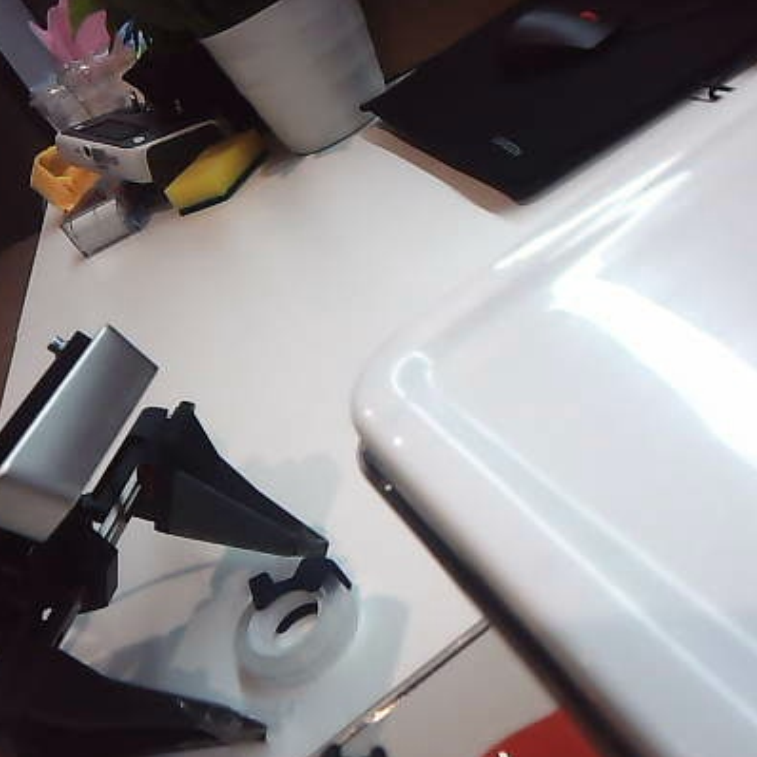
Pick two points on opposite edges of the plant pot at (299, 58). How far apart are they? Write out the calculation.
True size ≈ 12.7 cm
Opposite edges: (251, 100), (367, 38)
Size in the image = sqrt((367 - 251)^2 + (100 - 38)^2) = 132 px
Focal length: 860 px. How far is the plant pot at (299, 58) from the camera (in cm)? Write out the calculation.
Distance = focal length * true size / size in the image = 860 * 12.7 / 132 = 82.7 cm
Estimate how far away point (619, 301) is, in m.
0.121
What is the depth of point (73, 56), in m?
1.553
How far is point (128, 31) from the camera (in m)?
1.010
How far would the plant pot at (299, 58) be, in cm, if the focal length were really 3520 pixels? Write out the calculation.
Distance = focal length * true size / size in the image = 3520 * 12.7 / 132 = 338.7 cm
